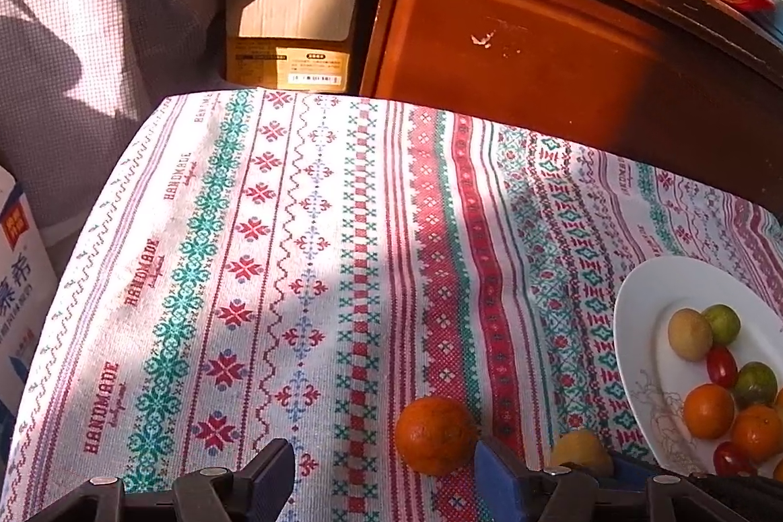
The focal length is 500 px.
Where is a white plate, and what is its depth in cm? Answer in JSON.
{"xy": [660, 286], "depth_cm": 28.3}
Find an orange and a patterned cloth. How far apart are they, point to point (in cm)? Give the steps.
Orange: pixel (435, 435), depth ≈ 18.2 cm
Patterned cloth: pixel (282, 265), depth ≈ 24.4 cm
Offset across the image ≈ 9.9 cm
Depth offset = 24.4 - 18.2 = 6.2 cm
Distance = sqrt(offset across the image^2 + depth offset^2) = sqrt(9.9^2 + 6.2^2) = 11.7 cm
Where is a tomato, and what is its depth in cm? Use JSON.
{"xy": [720, 360], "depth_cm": 24.7}
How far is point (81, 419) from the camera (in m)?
0.17
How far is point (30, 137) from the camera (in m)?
0.36
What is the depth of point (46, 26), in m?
0.29
